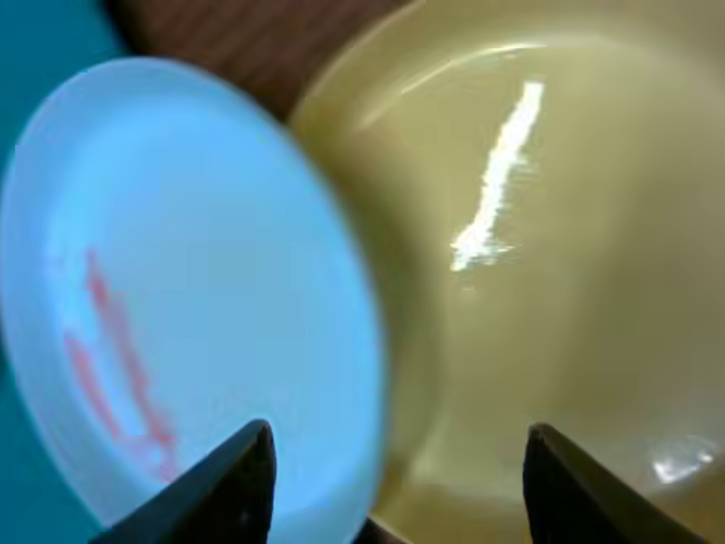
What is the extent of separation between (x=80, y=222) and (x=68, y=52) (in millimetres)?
73

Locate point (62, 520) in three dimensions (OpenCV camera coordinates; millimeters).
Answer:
(-151, 126, 258)

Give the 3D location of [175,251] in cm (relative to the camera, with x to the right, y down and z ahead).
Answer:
(-7.2, -0.8, 19.7)

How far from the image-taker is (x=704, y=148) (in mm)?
133

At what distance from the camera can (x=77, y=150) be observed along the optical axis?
0.194m

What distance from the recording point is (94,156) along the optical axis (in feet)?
0.641

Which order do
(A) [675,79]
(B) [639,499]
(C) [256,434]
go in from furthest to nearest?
1. (A) [675,79]
2. (C) [256,434]
3. (B) [639,499]

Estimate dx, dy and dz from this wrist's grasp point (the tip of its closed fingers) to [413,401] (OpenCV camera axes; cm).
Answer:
(1.2, 1.2, 8.0)

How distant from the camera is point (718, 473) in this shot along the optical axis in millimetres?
142

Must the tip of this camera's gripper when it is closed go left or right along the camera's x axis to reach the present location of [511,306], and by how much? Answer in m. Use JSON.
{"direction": "right", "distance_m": 0.042}

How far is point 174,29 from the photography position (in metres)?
0.196

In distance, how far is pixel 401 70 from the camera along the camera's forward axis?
0.528ft

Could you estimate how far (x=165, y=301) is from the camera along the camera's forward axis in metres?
0.203

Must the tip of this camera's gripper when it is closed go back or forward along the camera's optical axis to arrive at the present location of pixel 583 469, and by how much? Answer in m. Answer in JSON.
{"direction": "back", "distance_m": 0.025}

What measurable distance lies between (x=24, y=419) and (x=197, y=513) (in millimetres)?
250

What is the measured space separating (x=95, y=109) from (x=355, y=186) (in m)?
0.099

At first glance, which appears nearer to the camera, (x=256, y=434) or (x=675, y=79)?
(x=256, y=434)

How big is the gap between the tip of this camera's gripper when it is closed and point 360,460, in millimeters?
86

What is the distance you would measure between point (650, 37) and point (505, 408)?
0.400ft

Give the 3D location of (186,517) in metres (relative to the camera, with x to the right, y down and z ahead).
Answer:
(-0.021, 0.030, 0.061)

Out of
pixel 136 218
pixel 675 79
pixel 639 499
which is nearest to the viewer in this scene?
pixel 639 499

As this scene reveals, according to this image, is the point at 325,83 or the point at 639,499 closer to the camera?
the point at 639,499

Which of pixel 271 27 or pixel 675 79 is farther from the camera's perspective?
pixel 271 27

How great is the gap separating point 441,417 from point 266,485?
9.1 cm

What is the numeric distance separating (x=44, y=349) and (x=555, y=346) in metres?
0.214

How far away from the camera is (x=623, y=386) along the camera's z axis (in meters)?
0.148

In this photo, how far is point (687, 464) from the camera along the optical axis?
14.4 centimetres
